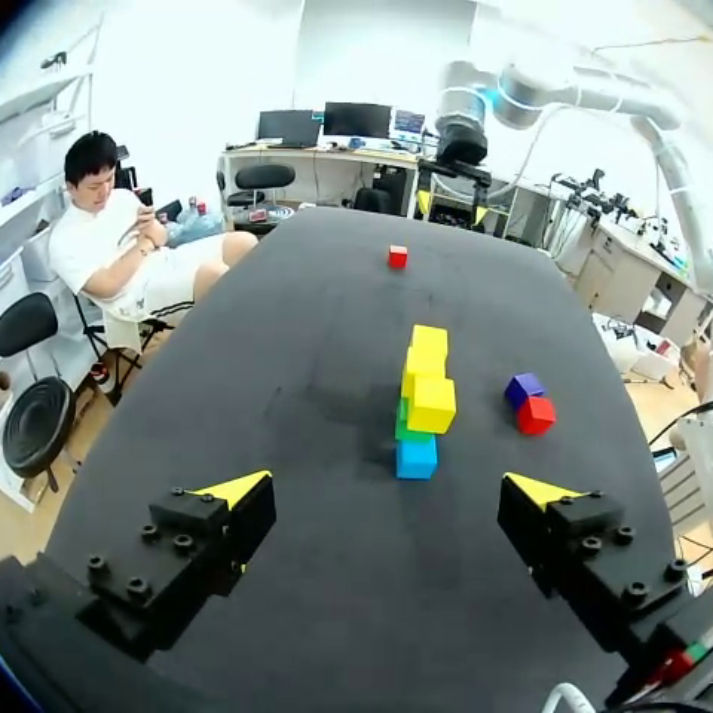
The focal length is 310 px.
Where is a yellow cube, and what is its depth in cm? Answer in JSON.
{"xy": [432, 412], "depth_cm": 21.9}
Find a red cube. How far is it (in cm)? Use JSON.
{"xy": [538, 415], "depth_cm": 30.1}
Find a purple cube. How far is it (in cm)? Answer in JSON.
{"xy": [525, 385], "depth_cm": 32.9}
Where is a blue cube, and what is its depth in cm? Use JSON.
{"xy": [416, 453], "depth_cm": 25.2}
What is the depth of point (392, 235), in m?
0.655
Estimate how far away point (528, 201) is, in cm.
248.2
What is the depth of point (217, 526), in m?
0.063
